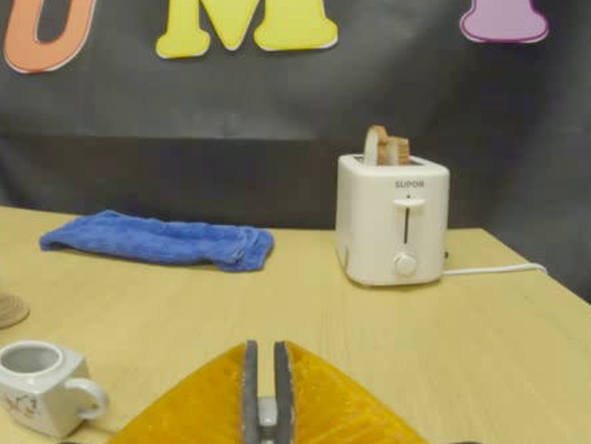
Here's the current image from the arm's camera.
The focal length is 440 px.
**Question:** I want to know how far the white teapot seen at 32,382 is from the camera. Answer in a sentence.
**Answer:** The white teapot seen at 32,382 appears at a camera distance of 19.8 centimeters.

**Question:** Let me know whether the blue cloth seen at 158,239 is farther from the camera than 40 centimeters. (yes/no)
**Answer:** yes

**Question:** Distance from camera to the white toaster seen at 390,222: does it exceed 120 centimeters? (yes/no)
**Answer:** no

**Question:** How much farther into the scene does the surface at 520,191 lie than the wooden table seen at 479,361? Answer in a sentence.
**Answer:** The surface at 520,191 sits deeper in the scene than the wooden table seen at 479,361, by 32.0 centimeters.

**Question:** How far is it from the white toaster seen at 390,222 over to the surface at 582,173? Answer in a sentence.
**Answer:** The surface at 582,173 lies at a distance from the white toaster seen at 390,222 of about 39.1 centimeters.

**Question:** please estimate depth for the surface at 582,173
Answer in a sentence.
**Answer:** The surface at 582,173 is at a depth of 59.7 centimeters.

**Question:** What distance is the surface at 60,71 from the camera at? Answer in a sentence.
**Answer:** From where the picture was taken, the surface at 60,71 is about 77.8 centimeters away.

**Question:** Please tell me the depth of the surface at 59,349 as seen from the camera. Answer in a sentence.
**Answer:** The surface at 59,349 appears at a camera distance of 23.9 centimeters.

